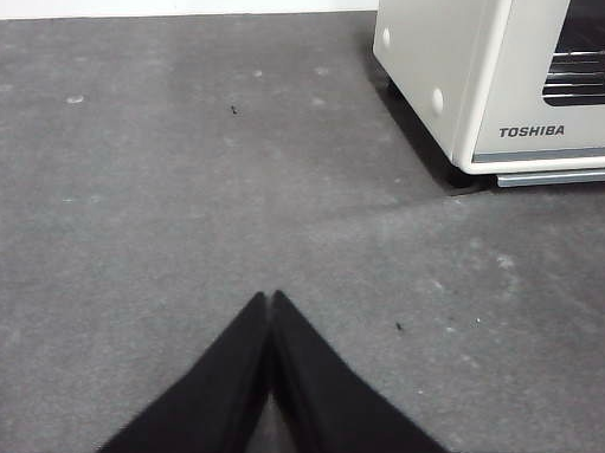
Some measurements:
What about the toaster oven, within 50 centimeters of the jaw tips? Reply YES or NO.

YES.

